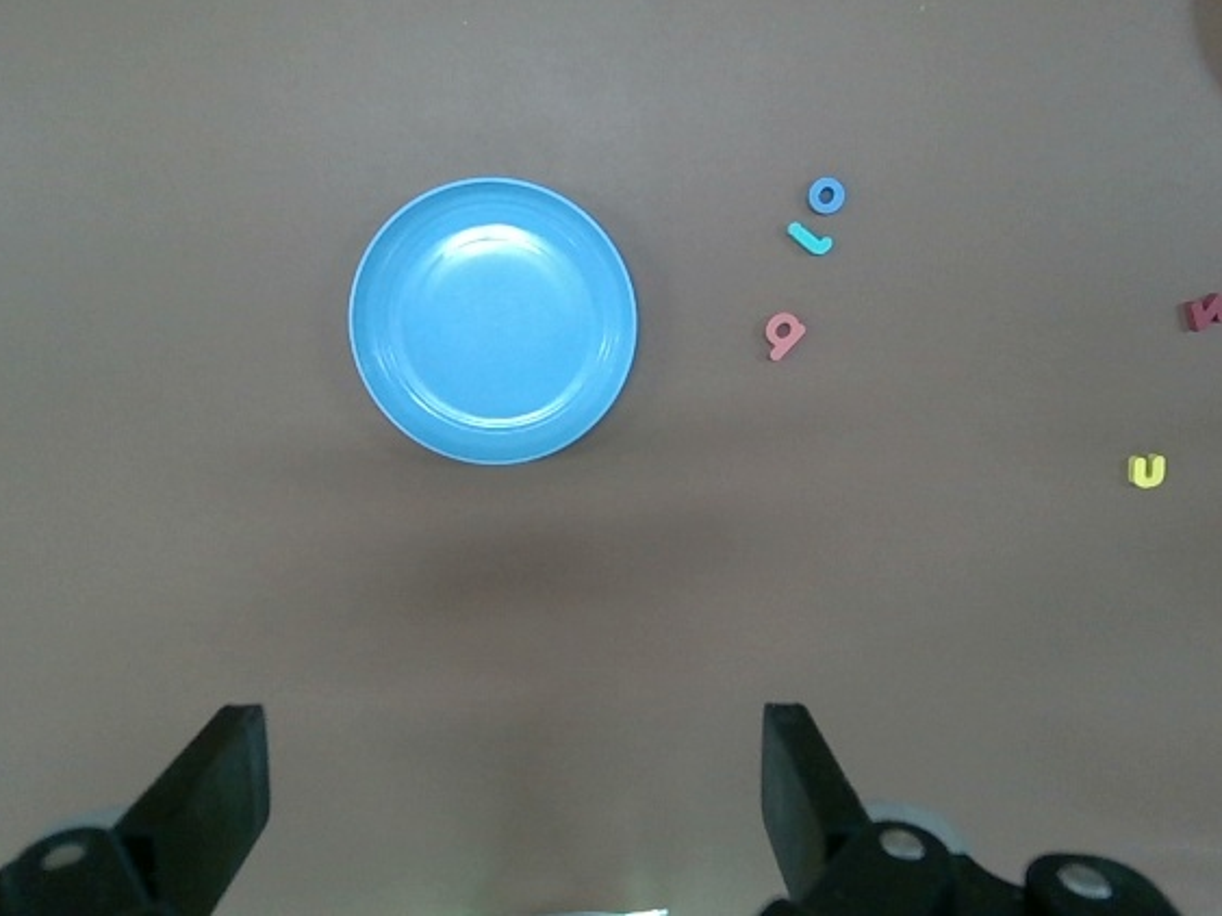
The width of the blue plate at x=491, y=320 is 19.8 cm.
The range from the camera to the blue plate at x=491, y=320 is 59.8 cm.
